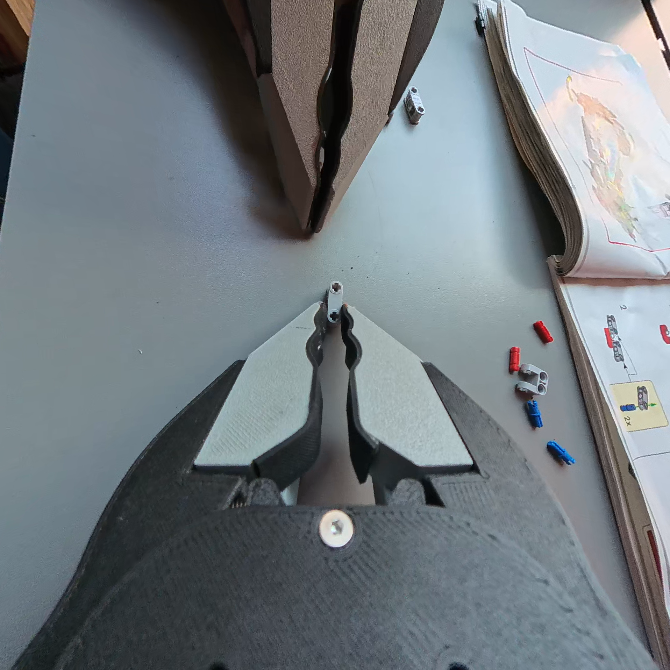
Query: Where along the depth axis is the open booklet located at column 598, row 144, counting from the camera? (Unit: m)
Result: It's about 0.239 meters away.
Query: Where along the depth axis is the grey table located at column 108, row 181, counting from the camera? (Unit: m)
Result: It's about 0.138 meters away.
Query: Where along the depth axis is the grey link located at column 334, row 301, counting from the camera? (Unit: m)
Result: It's about 0.148 meters away.
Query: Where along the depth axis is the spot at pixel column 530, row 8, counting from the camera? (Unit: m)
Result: It's about 0.279 meters away.
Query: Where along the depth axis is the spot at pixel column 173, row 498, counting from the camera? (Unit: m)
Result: It's about 0.058 meters away.
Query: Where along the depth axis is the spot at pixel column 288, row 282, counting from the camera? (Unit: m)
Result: It's about 0.152 meters away.
